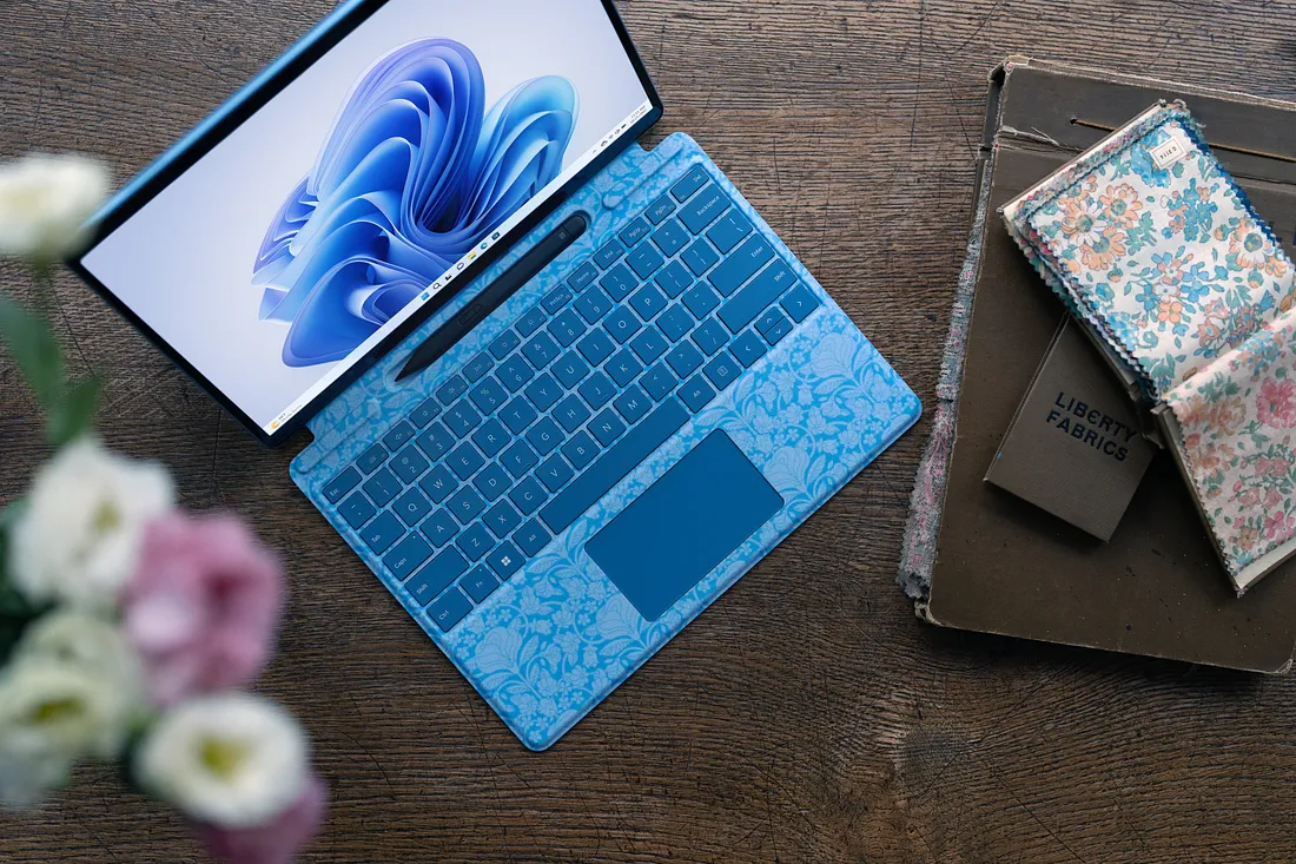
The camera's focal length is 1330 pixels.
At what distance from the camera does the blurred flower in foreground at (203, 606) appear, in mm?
430 millimetres

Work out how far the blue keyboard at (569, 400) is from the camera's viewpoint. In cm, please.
75.6 centimetres

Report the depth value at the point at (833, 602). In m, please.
0.766 metres

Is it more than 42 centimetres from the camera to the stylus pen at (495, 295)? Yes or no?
Yes

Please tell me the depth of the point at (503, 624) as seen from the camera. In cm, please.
74.3 centimetres

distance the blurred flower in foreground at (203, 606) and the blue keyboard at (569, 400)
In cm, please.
34.9 centimetres

